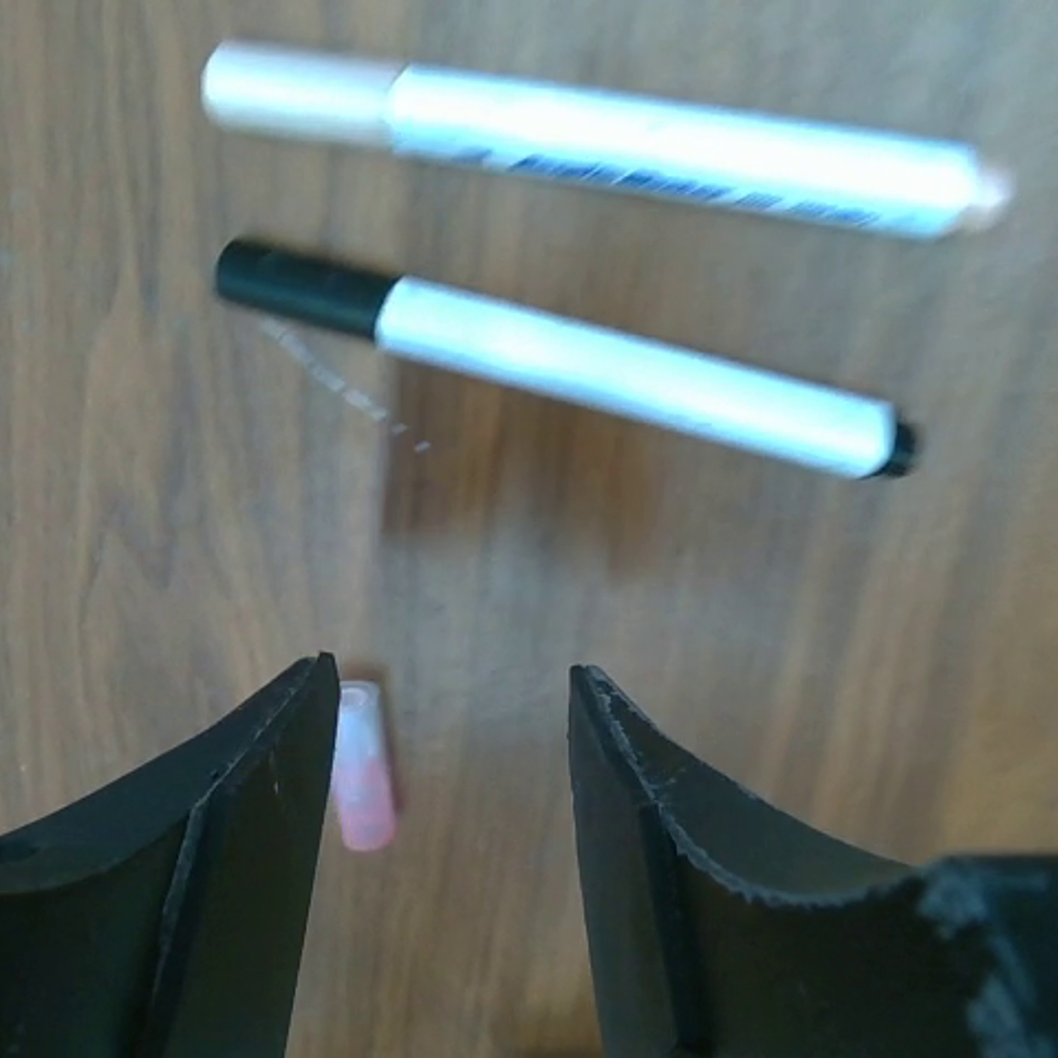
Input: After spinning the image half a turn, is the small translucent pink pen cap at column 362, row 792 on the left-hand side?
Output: No
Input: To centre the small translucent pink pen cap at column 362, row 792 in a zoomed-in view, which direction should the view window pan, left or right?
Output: Left
